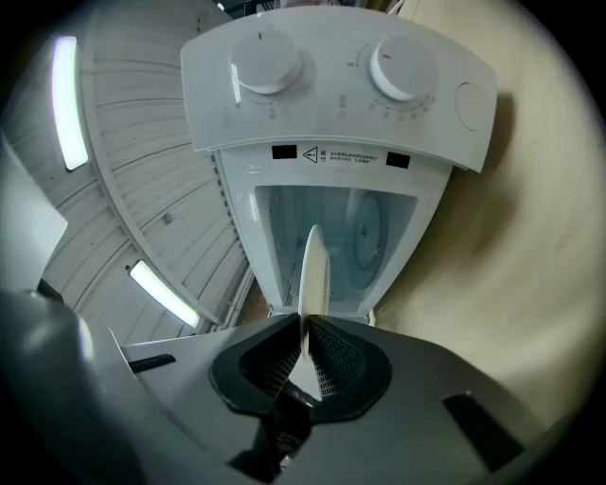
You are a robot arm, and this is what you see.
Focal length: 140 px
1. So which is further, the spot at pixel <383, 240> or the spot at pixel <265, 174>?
The spot at pixel <383, 240>
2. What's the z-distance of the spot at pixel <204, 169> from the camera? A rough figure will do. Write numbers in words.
Seven feet
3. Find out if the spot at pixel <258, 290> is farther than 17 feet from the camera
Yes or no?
No
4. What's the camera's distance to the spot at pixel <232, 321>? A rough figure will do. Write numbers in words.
Eight feet
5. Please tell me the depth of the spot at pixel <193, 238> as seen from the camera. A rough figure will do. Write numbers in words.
Seven feet
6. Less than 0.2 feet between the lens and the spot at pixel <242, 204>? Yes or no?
No
